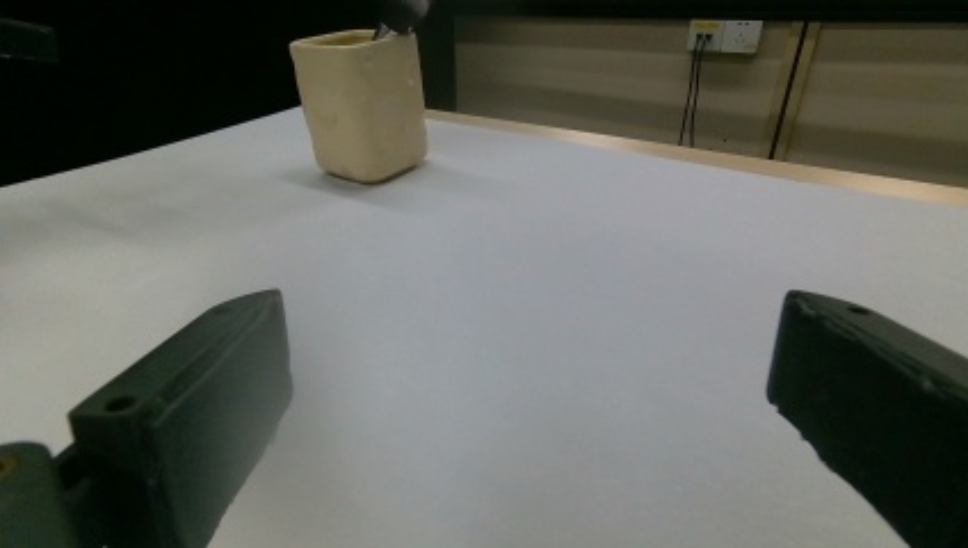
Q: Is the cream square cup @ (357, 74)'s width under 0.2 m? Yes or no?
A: yes
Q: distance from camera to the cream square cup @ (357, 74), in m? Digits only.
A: 0.363
